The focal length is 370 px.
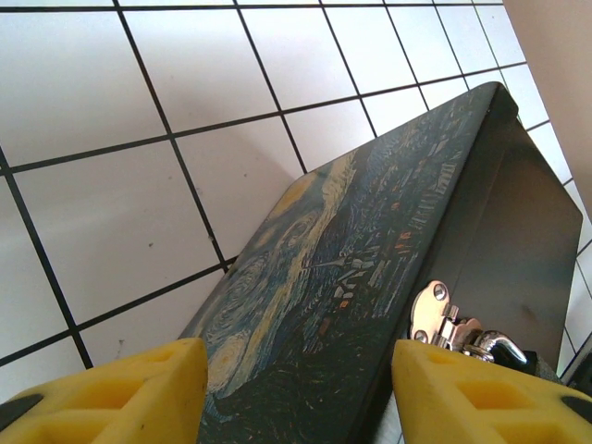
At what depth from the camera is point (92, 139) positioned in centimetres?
23.6

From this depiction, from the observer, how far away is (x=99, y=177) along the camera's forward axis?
23.4cm

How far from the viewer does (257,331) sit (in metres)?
0.158

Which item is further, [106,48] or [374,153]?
[106,48]

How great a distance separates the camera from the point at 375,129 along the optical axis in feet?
1.218

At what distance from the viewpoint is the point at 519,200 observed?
15.3 centimetres

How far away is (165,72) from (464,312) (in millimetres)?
256

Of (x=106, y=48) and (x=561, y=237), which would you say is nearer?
(x=561, y=237)

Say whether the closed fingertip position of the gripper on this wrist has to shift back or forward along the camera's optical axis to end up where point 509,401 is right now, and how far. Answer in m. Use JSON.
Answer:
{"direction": "back", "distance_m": 0.025}

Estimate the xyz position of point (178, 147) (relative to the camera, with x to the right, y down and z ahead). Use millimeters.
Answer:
(-83, -55, 265)

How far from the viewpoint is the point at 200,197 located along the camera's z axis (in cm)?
26.5

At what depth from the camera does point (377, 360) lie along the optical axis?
97 millimetres

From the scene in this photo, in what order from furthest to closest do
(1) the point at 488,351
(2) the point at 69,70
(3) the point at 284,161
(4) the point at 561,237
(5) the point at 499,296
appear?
(3) the point at 284,161
(2) the point at 69,70
(4) the point at 561,237
(5) the point at 499,296
(1) the point at 488,351

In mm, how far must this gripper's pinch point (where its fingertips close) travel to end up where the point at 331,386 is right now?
17

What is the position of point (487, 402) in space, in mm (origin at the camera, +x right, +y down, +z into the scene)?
(38, 35, 72)

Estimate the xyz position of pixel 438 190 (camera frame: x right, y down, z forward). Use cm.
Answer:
(5.3, -1.2, 13.2)

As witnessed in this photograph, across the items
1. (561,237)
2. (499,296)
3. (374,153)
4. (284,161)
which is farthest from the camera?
(284,161)

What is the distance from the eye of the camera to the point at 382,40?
0.406 m

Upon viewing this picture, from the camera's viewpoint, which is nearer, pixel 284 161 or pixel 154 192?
pixel 154 192

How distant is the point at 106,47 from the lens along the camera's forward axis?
25.2 centimetres

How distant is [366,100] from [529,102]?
347 millimetres

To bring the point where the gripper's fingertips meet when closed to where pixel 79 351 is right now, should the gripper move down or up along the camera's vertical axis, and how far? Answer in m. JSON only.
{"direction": "down", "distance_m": 0.040}

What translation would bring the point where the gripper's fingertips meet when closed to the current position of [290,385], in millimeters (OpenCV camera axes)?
(-2, 16, 21)

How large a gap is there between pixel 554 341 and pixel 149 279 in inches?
8.85

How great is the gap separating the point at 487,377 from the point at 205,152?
0.799 feet

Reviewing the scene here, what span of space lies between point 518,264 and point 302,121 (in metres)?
0.225
